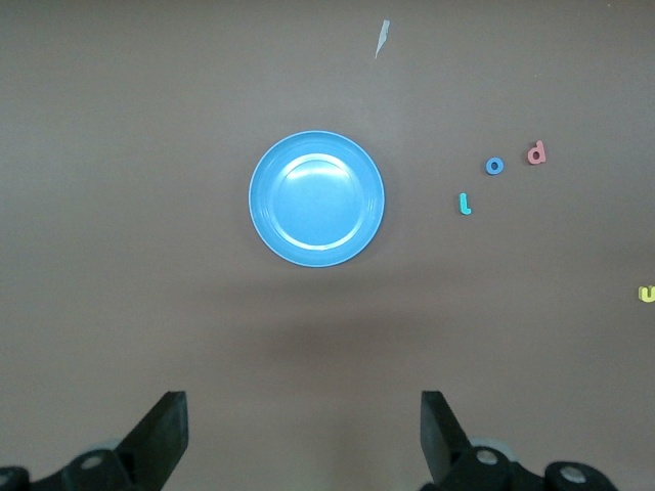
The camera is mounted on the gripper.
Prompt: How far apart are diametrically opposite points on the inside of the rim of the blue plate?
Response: 18.6 centimetres

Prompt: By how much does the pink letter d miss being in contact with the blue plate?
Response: 21.8 centimetres

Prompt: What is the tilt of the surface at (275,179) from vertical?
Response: 75 degrees

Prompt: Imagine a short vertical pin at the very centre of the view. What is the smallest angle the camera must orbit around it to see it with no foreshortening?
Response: 82 degrees

